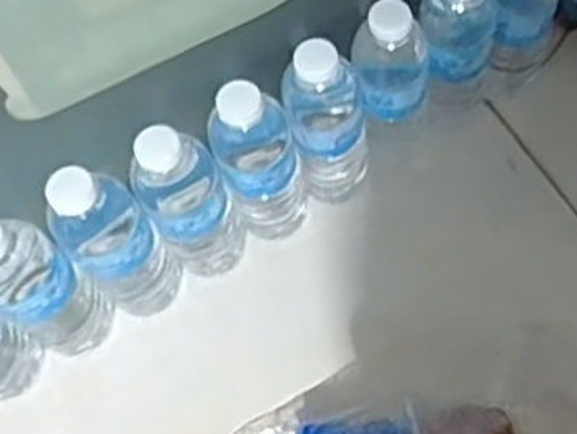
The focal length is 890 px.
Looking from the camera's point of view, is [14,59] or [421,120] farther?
[421,120]

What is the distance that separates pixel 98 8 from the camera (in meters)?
0.526

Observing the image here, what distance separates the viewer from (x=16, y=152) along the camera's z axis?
0.601 metres

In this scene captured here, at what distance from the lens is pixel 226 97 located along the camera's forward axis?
1.984 ft

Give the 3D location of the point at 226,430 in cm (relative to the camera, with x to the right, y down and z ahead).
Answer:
(-4.8, 16.6, 72.6)

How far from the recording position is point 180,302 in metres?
0.772

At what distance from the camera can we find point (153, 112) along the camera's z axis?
2.148 ft

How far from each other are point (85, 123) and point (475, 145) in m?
0.351

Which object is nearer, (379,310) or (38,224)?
(38,224)

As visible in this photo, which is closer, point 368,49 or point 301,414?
point 368,49

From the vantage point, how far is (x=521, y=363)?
0.712 metres

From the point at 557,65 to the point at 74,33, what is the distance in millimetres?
456

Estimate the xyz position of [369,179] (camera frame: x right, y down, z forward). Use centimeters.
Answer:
(7.3, -3.4, 79.7)

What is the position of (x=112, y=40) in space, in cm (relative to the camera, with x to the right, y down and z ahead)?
(-11.0, -11.1, 56.4)

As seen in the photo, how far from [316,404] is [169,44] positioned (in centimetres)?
31.0

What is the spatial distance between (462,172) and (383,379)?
198 mm

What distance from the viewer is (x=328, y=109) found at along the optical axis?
2.163 ft

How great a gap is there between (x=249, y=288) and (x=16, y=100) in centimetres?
28.1

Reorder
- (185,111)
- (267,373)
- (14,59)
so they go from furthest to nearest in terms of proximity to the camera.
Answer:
(267,373), (185,111), (14,59)

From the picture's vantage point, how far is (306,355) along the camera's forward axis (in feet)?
2.427

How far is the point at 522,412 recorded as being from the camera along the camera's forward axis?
2.293 ft

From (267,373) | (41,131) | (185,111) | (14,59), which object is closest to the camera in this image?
(14,59)
